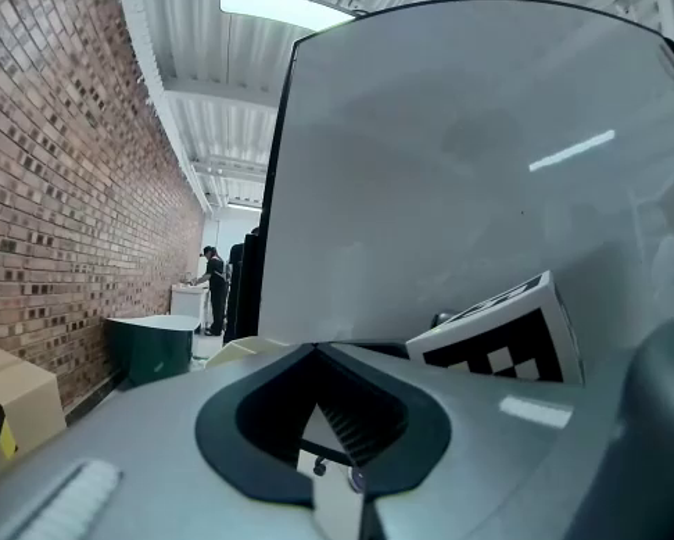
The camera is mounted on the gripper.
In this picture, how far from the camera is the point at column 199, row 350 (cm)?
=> 230.3cm from the camera.
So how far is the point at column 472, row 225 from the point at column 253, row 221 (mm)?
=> My estimate is 3909mm.
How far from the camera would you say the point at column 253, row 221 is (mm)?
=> Depth: 3631mm.
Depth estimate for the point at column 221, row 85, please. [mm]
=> The camera is 1422mm from the point at column 221, row 85.
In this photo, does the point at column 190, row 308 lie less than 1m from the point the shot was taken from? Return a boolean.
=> False
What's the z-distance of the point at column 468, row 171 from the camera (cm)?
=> 23.2cm, roughly.
